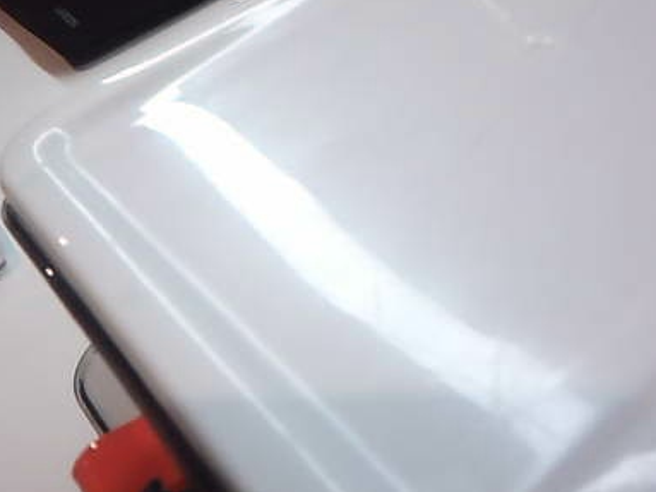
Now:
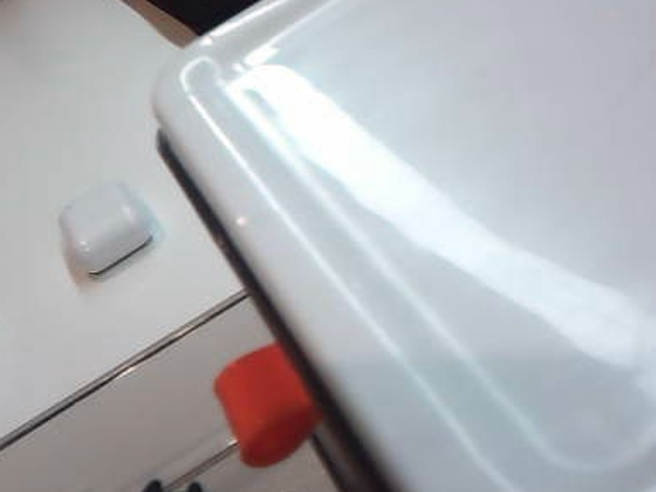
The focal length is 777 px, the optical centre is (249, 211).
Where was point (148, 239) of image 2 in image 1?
[1, 264]
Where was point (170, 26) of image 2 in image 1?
[44, 54]
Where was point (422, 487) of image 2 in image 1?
moved
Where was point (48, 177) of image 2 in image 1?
out of view
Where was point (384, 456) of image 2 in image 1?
moved
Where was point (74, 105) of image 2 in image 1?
out of view
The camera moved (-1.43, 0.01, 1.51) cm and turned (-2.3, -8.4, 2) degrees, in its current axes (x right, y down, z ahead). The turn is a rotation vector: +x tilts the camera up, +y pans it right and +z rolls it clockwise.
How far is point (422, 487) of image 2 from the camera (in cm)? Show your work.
Same point in image 1: it moved, so can't triangulate
Depth ≈ 7.3 cm
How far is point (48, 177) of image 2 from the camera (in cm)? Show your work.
Same point in image 1: out of view, so can't triangulate
Depth ≈ 49.5 cm
